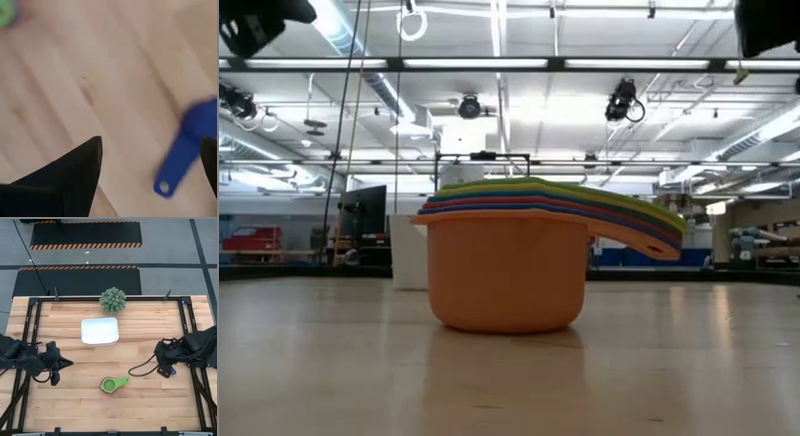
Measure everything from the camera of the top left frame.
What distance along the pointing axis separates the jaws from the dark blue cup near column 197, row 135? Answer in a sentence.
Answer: The gripper's remaining advance to be level with the dark blue cup near column 197, row 135 is 0.104 m.
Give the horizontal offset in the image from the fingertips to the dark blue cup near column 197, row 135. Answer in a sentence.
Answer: The arm's lateral step to align the jaws with the dark blue cup near column 197, row 135 is 0.060 m to the right.
